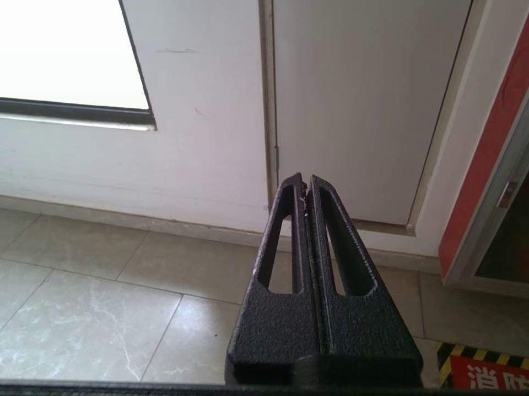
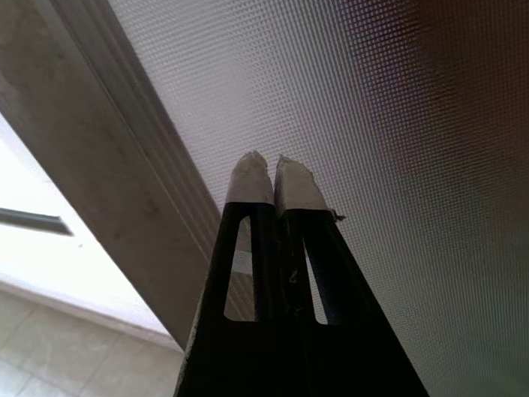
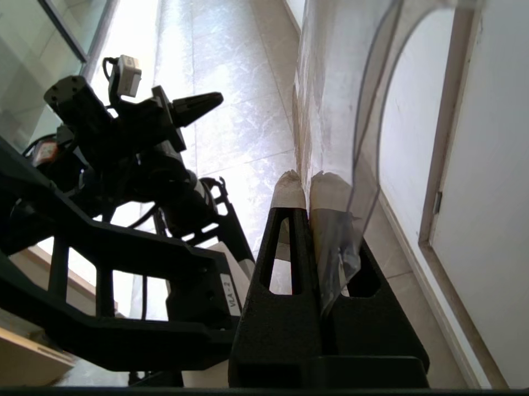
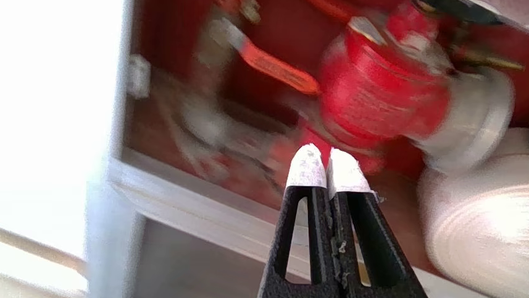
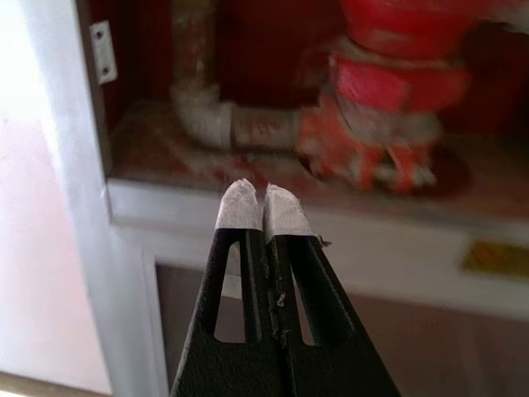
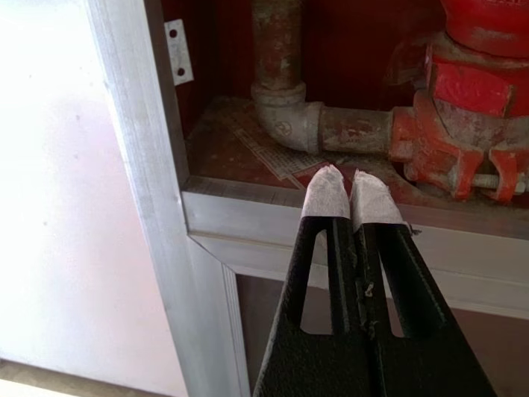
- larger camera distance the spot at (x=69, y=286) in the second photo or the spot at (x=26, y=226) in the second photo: spot at (x=69, y=286) in the second photo
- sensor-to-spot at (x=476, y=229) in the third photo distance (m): 0.87
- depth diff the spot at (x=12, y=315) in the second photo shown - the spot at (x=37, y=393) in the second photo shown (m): 0.37
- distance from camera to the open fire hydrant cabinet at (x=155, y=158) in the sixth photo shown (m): 0.33
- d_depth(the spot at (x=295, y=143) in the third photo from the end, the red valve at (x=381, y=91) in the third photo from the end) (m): 0.11
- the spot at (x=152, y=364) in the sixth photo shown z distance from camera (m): 0.97
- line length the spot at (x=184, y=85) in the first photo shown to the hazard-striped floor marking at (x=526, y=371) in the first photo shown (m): 1.42
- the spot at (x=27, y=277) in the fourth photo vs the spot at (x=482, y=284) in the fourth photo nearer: spot at (x=482, y=284) in the fourth photo
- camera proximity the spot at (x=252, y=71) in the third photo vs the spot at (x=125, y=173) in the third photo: spot at (x=125, y=173) in the third photo
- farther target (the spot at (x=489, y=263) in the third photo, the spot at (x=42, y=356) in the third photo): spot at (x=42, y=356) in the third photo
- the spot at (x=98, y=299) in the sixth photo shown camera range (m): 0.87
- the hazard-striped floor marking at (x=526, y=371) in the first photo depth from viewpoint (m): 1.11
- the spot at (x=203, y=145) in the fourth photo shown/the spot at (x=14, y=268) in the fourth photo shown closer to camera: spot at (x=203, y=145) in the fourth photo shown
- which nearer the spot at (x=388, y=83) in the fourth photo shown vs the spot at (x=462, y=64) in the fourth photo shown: spot at (x=388, y=83) in the fourth photo shown
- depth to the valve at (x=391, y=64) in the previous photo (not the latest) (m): 0.32
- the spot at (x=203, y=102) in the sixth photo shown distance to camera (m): 0.44
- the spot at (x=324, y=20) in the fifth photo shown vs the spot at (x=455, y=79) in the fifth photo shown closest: spot at (x=455, y=79) in the fifth photo shown
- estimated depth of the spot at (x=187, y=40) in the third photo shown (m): 3.33
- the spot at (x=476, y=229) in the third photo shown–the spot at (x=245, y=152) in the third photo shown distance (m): 1.45
